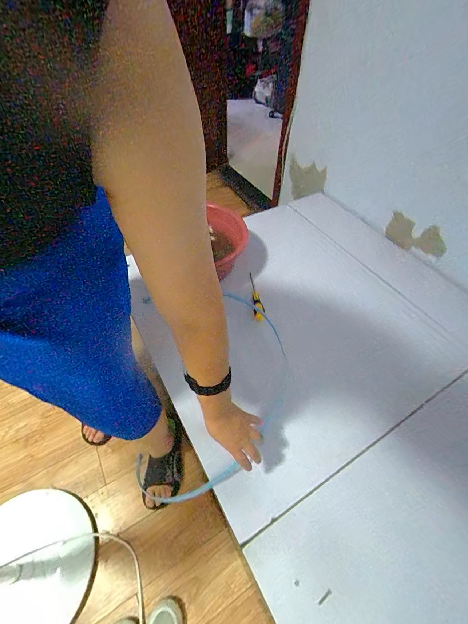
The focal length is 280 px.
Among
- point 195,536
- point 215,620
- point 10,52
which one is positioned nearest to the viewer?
point 10,52

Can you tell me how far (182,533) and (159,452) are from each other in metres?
0.228

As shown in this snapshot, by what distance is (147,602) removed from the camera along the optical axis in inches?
27.82

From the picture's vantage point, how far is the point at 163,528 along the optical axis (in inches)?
32.16

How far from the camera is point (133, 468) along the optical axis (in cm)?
89.4

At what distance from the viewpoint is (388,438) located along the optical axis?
592mm

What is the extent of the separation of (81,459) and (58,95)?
99.6cm

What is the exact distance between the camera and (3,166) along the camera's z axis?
341mm

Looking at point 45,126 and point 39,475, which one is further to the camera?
point 39,475

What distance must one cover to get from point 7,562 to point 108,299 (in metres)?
0.776

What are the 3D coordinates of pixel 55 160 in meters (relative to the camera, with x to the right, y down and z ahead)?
(-0.229, -0.194, 0.358)

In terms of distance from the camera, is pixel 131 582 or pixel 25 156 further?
pixel 131 582

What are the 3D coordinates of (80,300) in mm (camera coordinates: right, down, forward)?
(-282, -21, 511)

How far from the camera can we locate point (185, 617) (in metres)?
0.696

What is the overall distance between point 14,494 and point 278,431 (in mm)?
849

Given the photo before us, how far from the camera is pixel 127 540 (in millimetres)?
787

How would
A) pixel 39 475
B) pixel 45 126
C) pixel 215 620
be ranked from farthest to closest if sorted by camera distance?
pixel 39 475
pixel 215 620
pixel 45 126

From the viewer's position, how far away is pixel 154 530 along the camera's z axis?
81.1cm

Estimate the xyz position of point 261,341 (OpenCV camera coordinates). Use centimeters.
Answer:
(7.8, 8.4, 79.9)

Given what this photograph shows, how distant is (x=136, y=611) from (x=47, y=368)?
66.1 centimetres

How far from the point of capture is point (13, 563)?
714 millimetres

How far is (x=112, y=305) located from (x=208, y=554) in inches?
29.53

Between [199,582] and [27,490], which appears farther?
[27,490]
